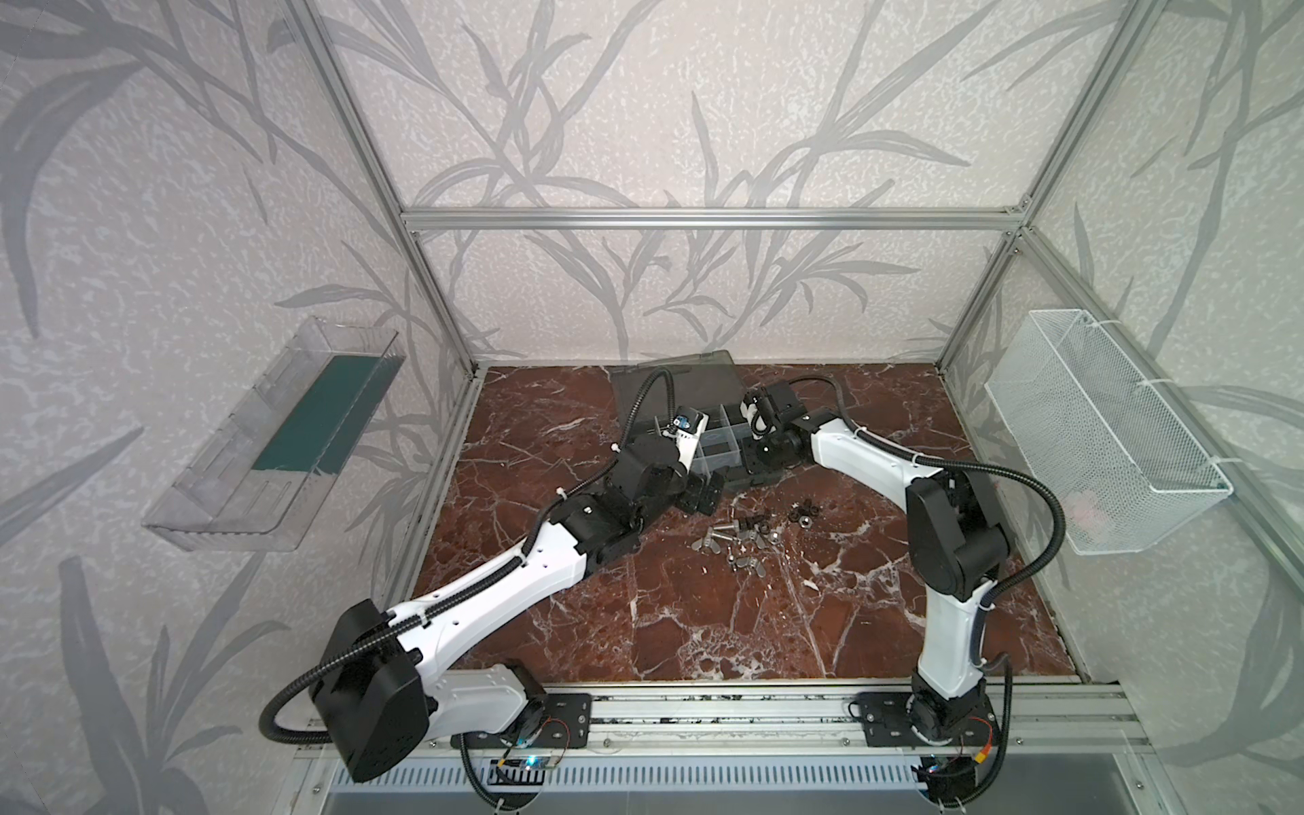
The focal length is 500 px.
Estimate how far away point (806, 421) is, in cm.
73.1
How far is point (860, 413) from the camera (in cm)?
115.5
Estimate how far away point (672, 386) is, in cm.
64.0
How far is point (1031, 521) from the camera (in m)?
0.990
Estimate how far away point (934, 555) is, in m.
0.529
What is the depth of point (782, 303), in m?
1.157
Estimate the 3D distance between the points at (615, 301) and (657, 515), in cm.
64.9
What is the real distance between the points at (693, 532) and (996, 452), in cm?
69.9
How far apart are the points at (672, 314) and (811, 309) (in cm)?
32.9
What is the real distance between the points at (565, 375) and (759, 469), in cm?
58.3
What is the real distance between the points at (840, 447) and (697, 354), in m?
0.661
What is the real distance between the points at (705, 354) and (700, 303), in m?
0.151
